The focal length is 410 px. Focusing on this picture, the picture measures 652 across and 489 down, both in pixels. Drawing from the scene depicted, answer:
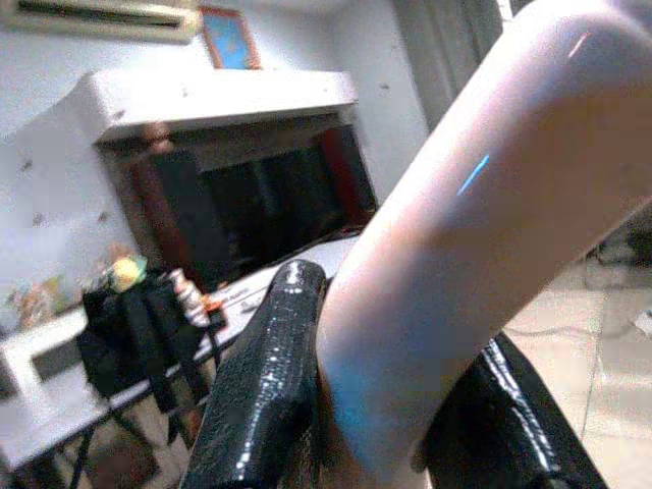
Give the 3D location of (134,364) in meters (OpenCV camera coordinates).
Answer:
(-0.442, 0.291, 0.949)

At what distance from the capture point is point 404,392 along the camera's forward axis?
0.197 ft

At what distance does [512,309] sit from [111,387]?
1064 millimetres

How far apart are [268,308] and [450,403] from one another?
3.4cm

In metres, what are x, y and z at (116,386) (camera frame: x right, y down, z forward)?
(-0.478, 0.339, 0.935)

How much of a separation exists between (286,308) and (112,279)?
0.94m

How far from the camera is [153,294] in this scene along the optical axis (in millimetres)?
902

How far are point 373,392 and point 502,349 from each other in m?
0.02

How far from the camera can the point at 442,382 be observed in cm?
6.1

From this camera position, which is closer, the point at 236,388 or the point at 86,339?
the point at 236,388

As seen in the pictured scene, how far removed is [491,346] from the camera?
0.214 feet

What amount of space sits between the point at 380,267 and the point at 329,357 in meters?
0.02

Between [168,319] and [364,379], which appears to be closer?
[364,379]

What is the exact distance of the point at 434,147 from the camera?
0.200ft

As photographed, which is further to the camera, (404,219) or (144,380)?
(144,380)

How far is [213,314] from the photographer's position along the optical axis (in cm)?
118.1

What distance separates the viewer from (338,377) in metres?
0.06

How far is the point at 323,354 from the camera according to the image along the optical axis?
65mm

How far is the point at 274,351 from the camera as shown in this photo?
2.40 inches

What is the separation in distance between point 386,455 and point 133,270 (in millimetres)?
943

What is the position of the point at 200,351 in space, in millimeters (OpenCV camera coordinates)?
(-321, 289, 1047)
